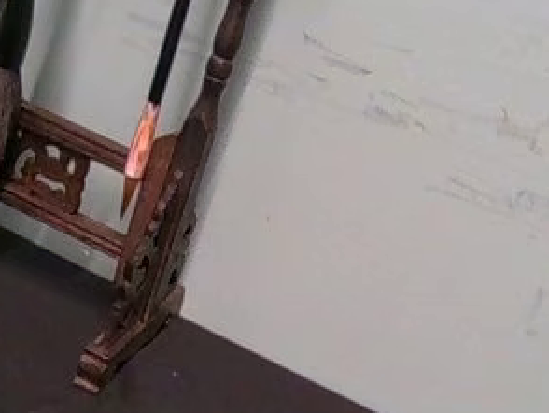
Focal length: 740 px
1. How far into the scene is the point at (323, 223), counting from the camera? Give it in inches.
16.1 in.
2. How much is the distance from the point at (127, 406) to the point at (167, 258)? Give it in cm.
7.6 cm.
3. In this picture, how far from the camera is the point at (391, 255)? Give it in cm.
39.9 cm.
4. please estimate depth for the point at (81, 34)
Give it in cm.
42.8 cm.
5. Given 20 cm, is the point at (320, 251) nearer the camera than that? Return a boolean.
False
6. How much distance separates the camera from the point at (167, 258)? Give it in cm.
37.7 cm.
